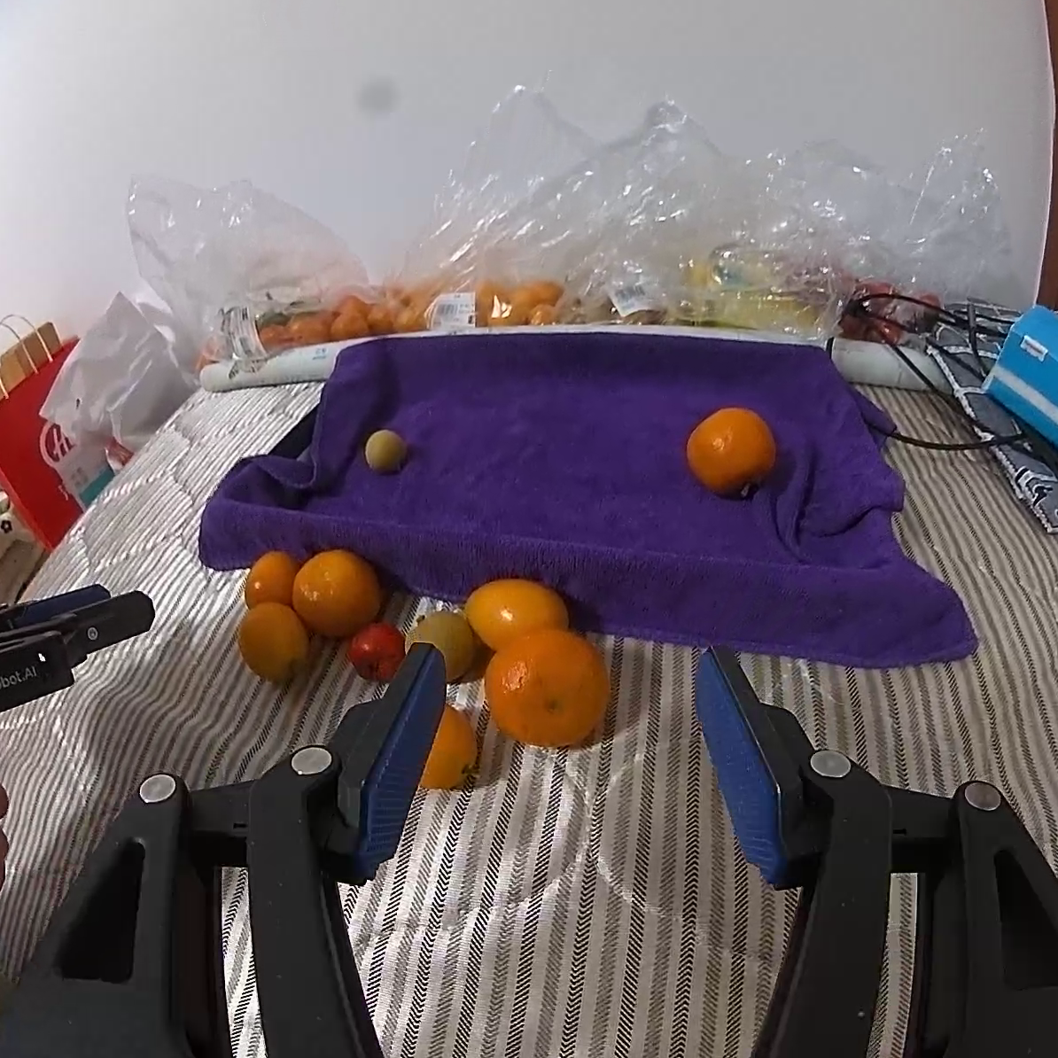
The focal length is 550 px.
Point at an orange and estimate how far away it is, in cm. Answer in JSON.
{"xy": [548, 688], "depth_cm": 17.0}
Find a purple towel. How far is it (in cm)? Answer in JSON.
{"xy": [548, 468], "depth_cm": 30.4}
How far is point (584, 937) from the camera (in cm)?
13.1
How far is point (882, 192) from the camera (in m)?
0.342
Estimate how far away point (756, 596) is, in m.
0.193
